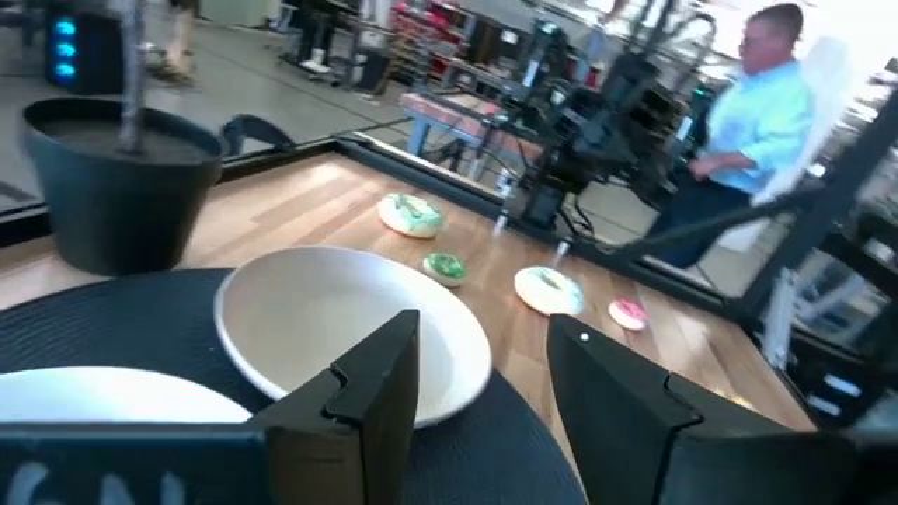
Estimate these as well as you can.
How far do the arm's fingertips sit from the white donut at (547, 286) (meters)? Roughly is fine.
0.43 m
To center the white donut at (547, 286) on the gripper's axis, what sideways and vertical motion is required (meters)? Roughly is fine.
0.10 m right / 0.16 m down
